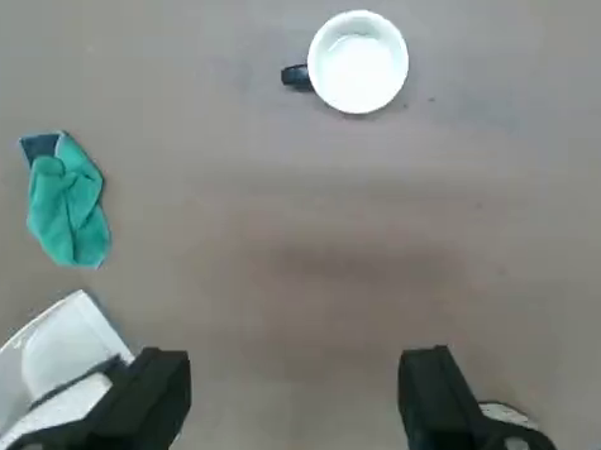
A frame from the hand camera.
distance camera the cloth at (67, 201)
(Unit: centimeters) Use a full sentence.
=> Seen from the camera, the cloth at (67, 201) lies at a depth of 56.2 centimeters.
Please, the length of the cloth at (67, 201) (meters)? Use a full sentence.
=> The longest measurement of the cloth at (67, 201) is around 0.157 meters.
